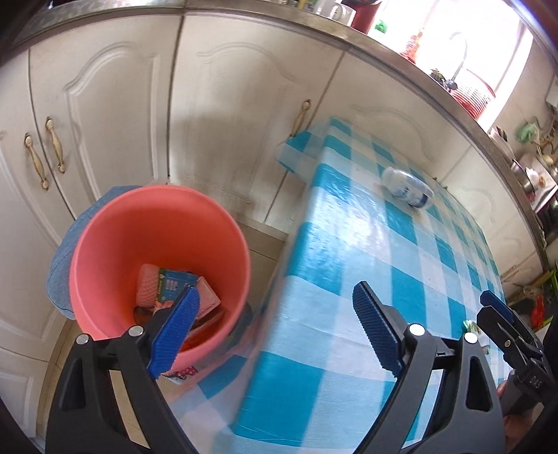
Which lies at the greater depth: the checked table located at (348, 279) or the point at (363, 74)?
point at (363, 74)

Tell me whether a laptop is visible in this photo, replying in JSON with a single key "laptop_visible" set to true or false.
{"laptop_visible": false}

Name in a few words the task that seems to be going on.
tidying items into a container

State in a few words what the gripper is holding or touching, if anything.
nothing

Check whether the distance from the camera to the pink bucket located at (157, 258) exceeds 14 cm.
yes

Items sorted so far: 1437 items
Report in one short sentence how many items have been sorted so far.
So far, 1437 items have been sorted.

